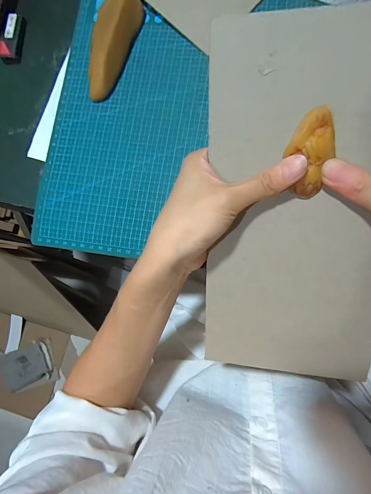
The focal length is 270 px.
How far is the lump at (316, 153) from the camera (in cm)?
18.9
